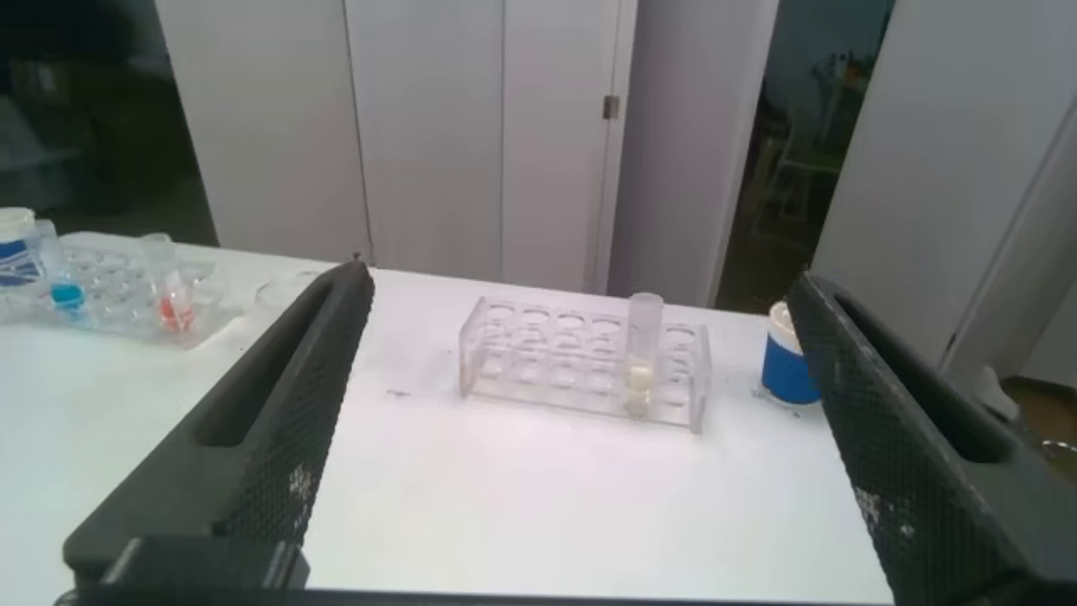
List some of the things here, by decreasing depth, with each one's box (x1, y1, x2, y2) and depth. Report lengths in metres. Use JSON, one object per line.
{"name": "clear plastic test tube", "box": [34, 221, 86, 322], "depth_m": 0.627}
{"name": "clear plastic test tube", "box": [141, 232, 194, 332], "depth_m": 0.590}
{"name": "blue and white cup", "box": [762, 301, 821, 404], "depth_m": 0.529}
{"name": "clear plastic test tube", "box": [624, 293, 663, 416], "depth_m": 0.484}

